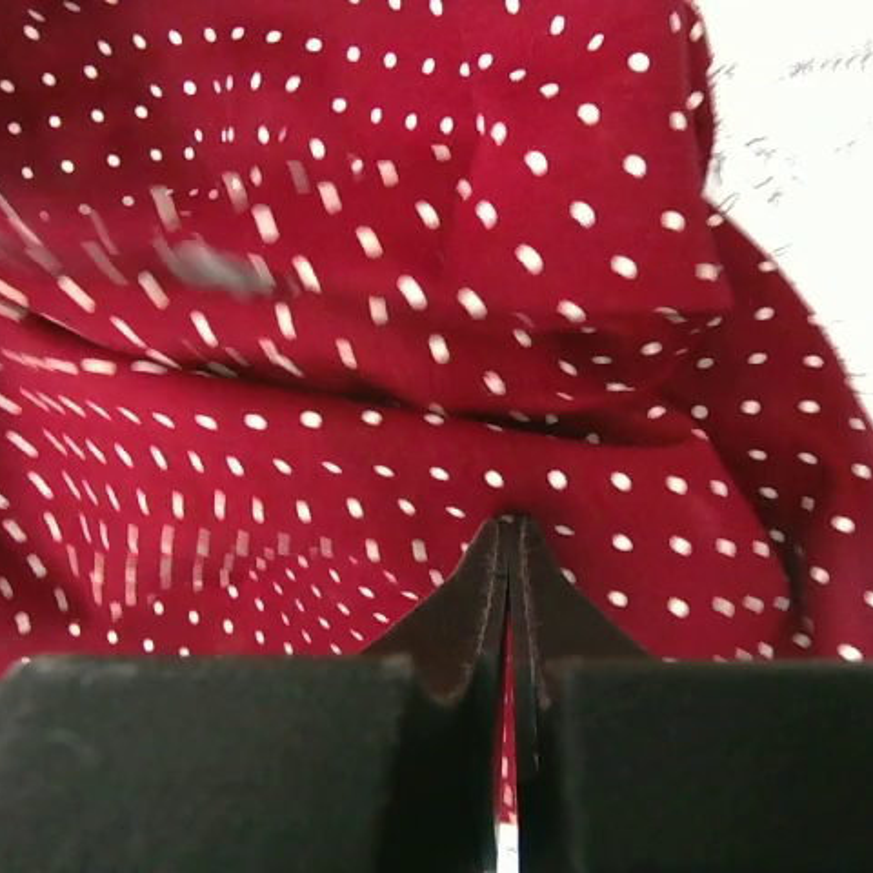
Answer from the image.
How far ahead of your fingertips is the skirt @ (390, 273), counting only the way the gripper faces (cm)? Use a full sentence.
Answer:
The gripper's remaining advance to be level with the skirt @ (390, 273) is 6.1 cm.
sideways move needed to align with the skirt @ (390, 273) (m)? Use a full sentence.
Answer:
The horizontal offset in the image from the tool tip to the skirt @ (390, 273) is 0.030 m left.
